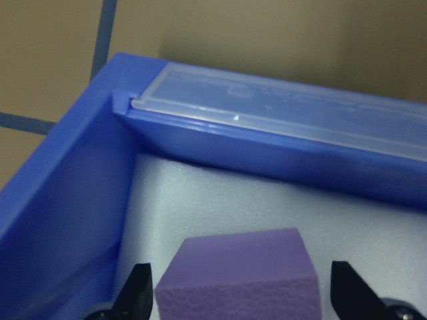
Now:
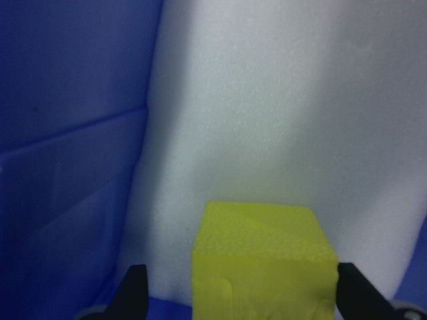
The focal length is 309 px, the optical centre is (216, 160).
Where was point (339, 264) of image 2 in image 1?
on the gripper
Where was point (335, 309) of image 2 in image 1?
on the gripper
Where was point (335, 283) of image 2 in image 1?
on the gripper
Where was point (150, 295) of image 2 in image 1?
on the gripper
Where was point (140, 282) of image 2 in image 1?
on the gripper
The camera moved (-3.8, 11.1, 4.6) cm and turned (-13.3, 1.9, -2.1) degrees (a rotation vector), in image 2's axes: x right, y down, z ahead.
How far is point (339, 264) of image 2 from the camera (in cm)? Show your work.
In image 1: it moves with the camera, so can't triangulate
Depth by eye ≈ 13.6 cm
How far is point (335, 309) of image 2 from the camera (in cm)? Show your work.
In image 1: it moves with the camera, so can't triangulate
Depth by eye ≈ 12.8 cm
